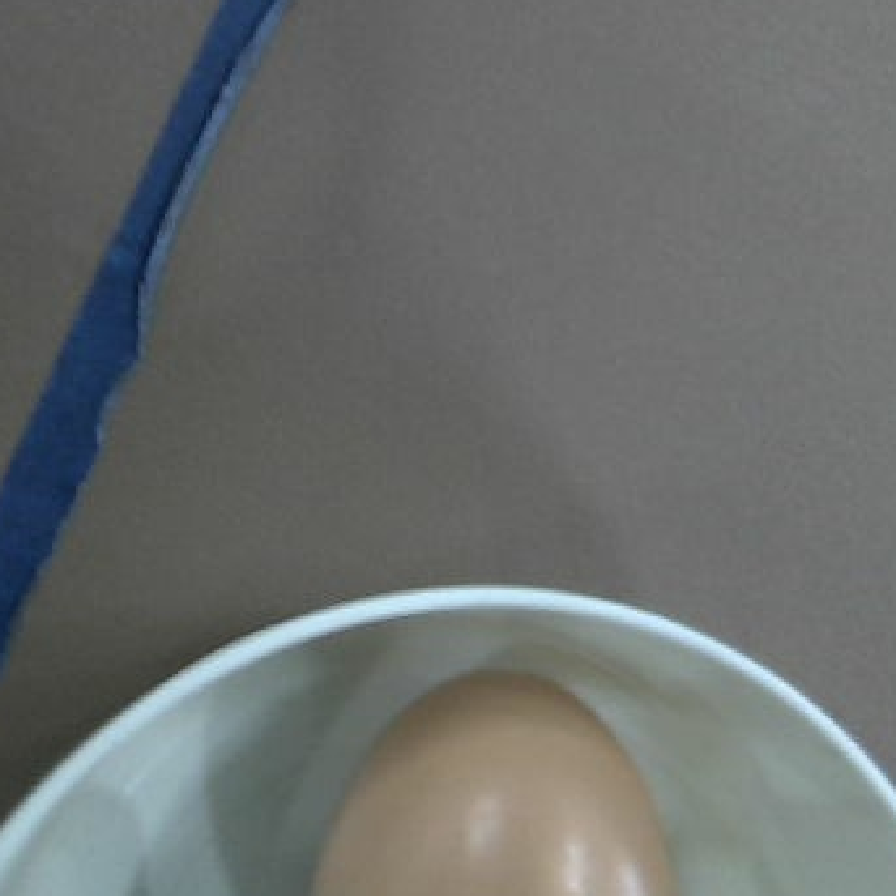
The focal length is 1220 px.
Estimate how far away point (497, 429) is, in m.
0.175
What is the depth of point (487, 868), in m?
0.145
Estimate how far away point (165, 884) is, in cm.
16.6
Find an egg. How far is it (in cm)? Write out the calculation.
Location: (495, 829)
Edges: (343, 809), (654, 809)
Apparent size = 654 − 343 = 311 px
Real size ≈ 4.1 cm
Distance from the camera = focal length × real size / apparent size = 1220 × 4.1 / 311 = 16.1 cm
